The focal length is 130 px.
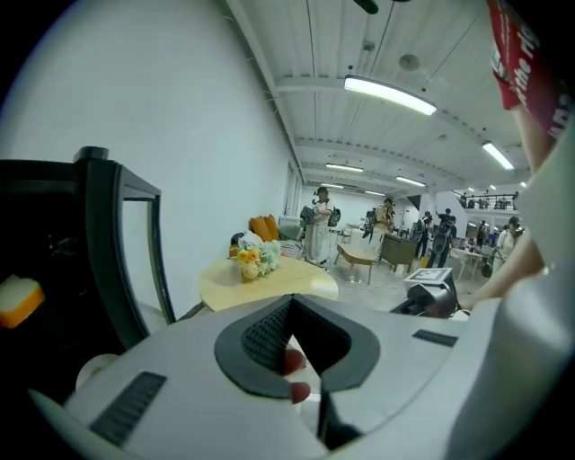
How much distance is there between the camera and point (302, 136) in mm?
2940

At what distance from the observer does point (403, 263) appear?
7.624 feet

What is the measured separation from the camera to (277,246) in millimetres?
616

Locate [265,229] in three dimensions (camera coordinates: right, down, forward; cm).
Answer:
(-36.6, 1.3, 199.1)

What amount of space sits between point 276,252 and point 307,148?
3693 mm

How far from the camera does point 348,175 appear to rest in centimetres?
414.4

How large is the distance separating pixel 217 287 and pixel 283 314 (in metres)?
0.442

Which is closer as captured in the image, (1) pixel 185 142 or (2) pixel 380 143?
(1) pixel 185 142

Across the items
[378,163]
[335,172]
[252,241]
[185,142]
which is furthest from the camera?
[335,172]

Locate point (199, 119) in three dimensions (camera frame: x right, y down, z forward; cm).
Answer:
(-64.6, -78.1, 70.7)

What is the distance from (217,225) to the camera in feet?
3.856

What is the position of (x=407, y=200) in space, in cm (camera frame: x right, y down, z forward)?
(397.1, -94.8, 370.6)

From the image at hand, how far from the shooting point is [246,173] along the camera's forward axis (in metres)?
1.541

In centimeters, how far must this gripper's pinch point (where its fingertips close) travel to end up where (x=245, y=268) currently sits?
42.4

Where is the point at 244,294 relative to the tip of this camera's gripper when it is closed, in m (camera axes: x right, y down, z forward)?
(-0.160, 0.166, 0.306)

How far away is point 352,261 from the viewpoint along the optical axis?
1.813 m

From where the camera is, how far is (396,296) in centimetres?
153.1

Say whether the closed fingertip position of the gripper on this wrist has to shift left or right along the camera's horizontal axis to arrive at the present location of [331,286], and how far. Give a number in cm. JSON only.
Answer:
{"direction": "right", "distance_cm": 17.0}

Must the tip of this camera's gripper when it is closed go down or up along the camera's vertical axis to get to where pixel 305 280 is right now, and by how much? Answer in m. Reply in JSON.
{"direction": "down", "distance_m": 0.174}

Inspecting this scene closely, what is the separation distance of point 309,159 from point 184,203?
418.0cm

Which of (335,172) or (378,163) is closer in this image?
(378,163)

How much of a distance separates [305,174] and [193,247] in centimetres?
454.4

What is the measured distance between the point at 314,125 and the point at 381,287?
328.8cm

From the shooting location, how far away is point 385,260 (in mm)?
2979

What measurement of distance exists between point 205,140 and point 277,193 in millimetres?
2138

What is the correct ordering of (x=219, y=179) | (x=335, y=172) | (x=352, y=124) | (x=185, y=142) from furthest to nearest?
(x=335, y=172) > (x=352, y=124) > (x=219, y=179) > (x=185, y=142)
